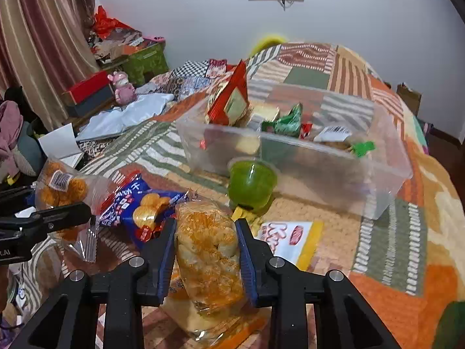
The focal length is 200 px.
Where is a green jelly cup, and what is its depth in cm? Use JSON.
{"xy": [251, 184], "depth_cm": 18.4}
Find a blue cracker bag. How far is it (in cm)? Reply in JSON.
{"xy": [138, 207], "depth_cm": 18.5}
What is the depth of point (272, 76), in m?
0.456
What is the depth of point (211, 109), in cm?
18.9
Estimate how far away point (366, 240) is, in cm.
14.0
